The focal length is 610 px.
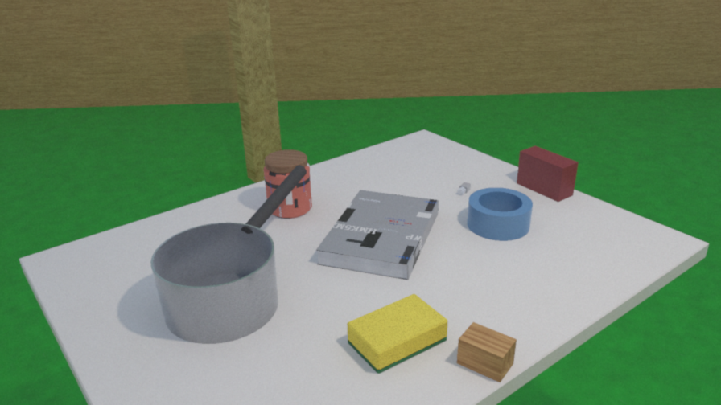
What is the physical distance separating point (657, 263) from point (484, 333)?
1.266ft

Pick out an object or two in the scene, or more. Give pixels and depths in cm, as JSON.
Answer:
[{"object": "jar", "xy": [276, 174], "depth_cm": 108.5}, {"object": "pot", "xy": [219, 265], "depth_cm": 95.5}, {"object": "block", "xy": [546, 173], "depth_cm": 116.4}]

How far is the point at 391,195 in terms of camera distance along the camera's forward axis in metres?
1.14

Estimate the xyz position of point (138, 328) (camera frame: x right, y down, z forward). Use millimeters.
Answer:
(-314, 178, 856)

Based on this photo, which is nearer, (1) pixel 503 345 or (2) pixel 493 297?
(1) pixel 503 345

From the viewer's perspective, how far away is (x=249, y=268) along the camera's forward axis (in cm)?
95.3

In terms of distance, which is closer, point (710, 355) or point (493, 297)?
point (493, 297)

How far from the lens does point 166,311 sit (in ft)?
2.71

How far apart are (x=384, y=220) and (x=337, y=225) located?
82 millimetres

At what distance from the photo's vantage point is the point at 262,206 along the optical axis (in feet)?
3.12

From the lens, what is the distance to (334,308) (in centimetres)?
88.5

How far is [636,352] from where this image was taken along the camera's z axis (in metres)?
1.88

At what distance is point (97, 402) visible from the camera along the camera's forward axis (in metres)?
0.73

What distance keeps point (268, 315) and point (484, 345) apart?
30.4 centimetres

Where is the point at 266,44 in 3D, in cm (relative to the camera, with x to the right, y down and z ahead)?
(-42.7, -72.0, 276.2)

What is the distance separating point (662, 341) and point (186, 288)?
1681mm

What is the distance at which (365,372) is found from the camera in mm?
769

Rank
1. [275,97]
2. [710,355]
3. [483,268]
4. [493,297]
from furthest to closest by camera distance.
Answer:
[275,97], [710,355], [483,268], [493,297]
